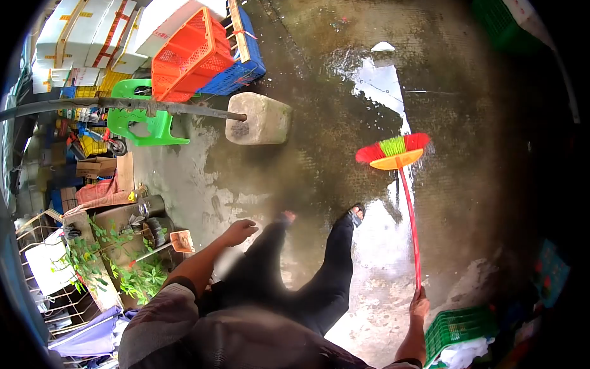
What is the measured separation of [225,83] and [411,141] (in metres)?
1.15

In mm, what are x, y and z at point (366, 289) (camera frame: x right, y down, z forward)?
(491, 714, 1125)

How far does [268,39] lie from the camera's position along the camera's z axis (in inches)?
41.76

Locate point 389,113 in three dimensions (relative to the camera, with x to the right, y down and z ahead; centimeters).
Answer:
(51.5, -38.0, 91.8)

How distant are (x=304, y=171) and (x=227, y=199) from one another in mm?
647

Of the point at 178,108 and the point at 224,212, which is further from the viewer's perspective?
the point at 224,212

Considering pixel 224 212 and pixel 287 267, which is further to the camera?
pixel 224 212

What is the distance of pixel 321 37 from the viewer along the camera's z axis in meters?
0.95

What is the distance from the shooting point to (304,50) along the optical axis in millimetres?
1008

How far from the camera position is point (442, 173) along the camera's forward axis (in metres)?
0.86

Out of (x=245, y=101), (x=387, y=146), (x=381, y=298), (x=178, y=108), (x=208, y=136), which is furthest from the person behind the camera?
(x=208, y=136)

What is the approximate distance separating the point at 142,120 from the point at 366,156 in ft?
6.18

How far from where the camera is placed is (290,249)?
4.200 ft

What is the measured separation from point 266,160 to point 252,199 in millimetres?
297

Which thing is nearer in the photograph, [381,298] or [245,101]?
[245,101]

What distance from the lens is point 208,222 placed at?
5.089 ft

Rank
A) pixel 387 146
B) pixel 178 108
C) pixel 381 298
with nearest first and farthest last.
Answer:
pixel 178 108, pixel 387 146, pixel 381 298

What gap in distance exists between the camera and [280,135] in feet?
3.35

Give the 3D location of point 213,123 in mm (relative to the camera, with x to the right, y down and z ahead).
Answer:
(-615, -464, 1338)

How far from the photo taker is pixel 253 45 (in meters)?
0.97

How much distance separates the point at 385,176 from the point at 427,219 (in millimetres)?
365

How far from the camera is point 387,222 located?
1.12 metres

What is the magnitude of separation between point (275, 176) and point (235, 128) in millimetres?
475
